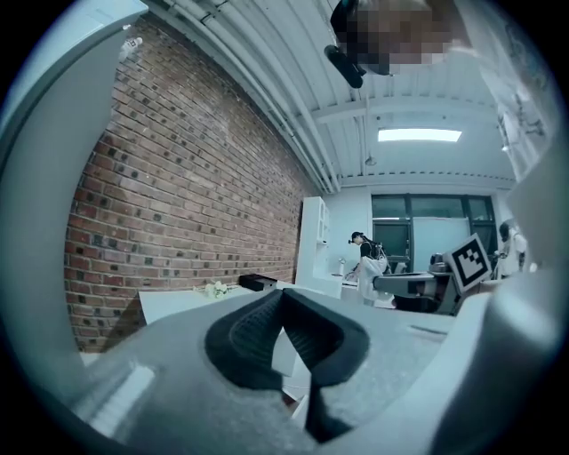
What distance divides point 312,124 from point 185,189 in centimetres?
150.9

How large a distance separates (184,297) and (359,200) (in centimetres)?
340.4

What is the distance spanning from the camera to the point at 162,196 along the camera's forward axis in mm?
588

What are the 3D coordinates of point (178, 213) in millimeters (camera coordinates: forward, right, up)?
(674, -624, 71)

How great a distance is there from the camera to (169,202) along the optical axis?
0.62 meters

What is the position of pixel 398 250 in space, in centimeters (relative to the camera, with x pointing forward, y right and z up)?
(249.2, 257.9, -55.4)

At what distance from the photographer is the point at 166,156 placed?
0.58m

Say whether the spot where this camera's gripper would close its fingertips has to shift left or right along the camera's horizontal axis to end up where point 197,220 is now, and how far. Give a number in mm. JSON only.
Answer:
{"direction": "left", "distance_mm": 566}

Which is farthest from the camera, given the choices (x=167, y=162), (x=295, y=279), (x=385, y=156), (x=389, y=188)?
(x=389, y=188)

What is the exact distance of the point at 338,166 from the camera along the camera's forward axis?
269.1cm

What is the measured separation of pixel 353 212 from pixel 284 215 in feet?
6.47

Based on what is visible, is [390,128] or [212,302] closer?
[212,302]

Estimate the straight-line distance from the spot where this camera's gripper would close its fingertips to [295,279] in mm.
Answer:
1961

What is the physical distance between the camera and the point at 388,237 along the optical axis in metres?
2.66

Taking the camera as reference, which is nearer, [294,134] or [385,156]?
[294,134]

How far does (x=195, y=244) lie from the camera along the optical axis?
76.9cm

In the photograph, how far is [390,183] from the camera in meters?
2.51

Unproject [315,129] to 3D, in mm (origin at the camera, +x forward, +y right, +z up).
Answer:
(1432, 377, 1187)

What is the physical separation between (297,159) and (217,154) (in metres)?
1.50

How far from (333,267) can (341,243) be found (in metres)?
0.57

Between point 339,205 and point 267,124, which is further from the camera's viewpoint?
point 339,205

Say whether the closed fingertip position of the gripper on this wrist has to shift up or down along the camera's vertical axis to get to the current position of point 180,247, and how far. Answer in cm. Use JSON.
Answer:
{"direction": "down", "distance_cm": 7.7}

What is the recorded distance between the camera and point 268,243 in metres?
1.45

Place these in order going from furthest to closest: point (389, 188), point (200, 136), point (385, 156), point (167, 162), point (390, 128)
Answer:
point (389, 188), point (385, 156), point (390, 128), point (200, 136), point (167, 162)

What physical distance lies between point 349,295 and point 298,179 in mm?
2059

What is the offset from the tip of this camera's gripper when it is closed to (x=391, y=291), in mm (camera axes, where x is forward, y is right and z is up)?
(60, 163, -52)

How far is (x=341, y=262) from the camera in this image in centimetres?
224.7
